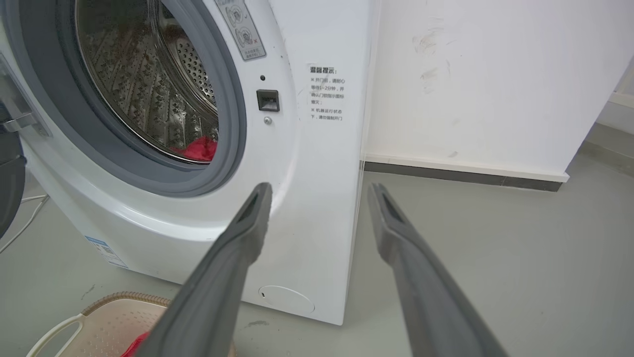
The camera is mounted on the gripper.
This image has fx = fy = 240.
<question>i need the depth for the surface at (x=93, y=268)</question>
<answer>638 millimetres</answer>
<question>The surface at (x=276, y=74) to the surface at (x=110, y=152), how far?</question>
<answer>347 millimetres</answer>
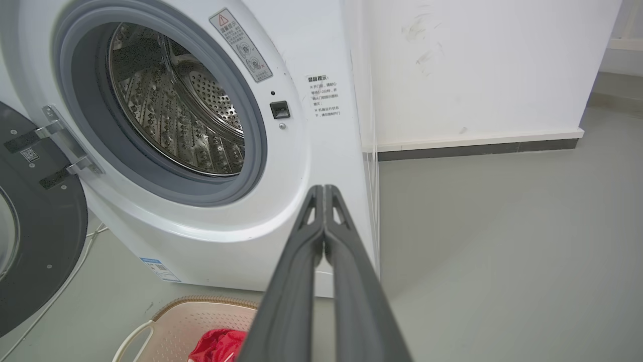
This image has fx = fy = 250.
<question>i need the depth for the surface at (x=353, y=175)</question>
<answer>334 millimetres</answer>
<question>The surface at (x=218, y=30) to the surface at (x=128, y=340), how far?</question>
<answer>543 millimetres</answer>
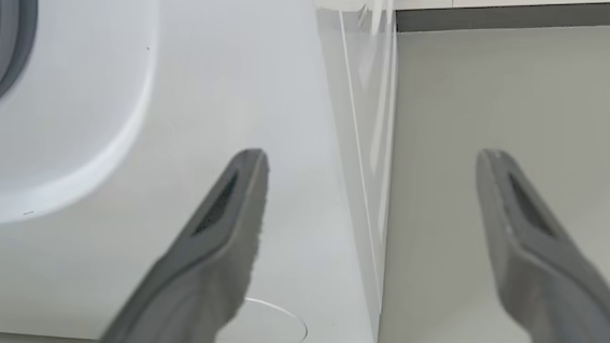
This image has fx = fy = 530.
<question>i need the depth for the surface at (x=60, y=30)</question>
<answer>291 millimetres</answer>
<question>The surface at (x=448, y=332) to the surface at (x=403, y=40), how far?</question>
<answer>533 millimetres</answer>
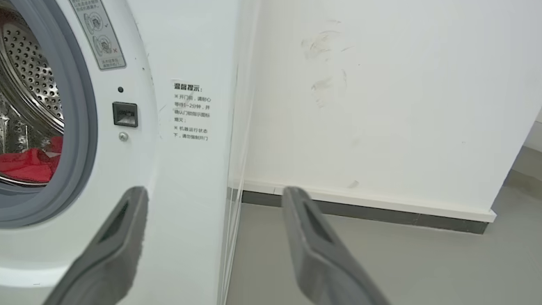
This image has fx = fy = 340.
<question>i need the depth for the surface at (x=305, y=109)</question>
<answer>900 millimetres</answer>
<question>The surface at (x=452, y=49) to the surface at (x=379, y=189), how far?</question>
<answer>376 millimetres</answer>
